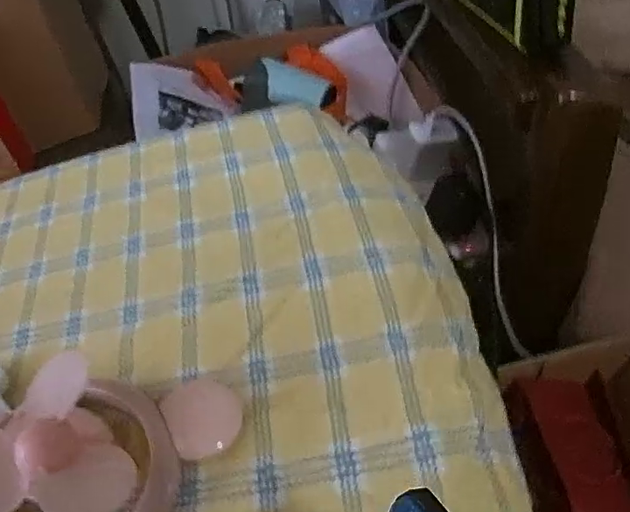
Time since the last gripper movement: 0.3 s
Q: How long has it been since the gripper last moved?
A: 0.3 seconds
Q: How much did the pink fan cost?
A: The photo can't tell us what the fan cost.
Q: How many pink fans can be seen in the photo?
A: Just one
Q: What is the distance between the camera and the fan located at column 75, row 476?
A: 5.9 inches
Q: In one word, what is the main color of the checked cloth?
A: Yellow
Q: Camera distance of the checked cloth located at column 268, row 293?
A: 9.5 inches
